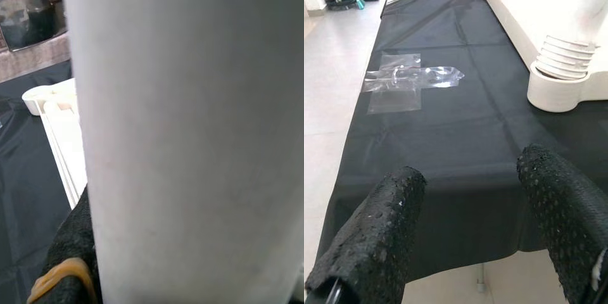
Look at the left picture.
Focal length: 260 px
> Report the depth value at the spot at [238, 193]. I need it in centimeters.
4.9
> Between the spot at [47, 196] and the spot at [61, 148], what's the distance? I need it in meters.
0.063
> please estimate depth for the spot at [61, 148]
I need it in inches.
13.0
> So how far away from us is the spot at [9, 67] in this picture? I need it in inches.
35.7
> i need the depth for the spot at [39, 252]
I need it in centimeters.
25.5
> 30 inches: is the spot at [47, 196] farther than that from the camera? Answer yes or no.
No
